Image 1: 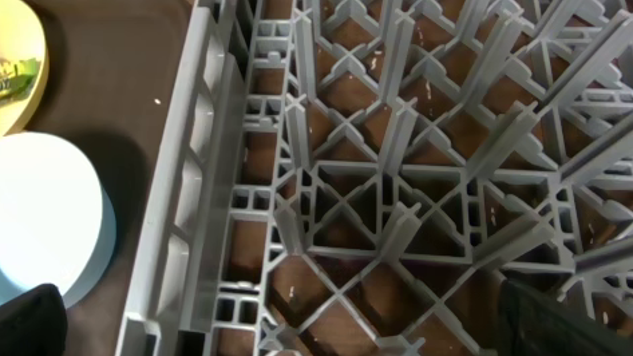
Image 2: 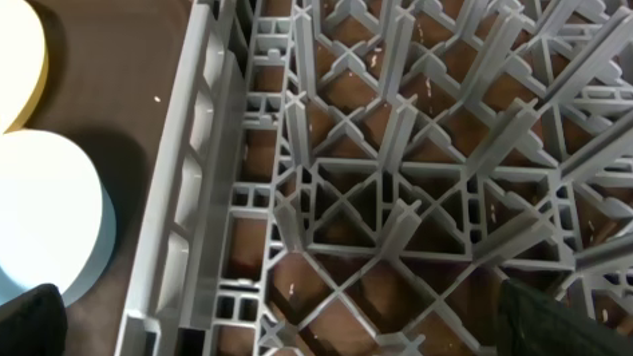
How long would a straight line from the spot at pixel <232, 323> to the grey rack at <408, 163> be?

14.3 cm

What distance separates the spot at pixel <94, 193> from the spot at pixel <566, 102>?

30.0 cm

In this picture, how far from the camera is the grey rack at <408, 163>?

27.9 cm

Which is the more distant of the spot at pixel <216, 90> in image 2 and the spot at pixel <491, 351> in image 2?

the spot at pixel <216, 90> in image 2

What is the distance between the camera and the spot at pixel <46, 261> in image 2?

27.0 cm

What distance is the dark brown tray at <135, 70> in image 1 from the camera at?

32.9 cm

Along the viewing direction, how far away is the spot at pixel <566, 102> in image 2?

29.3 cm

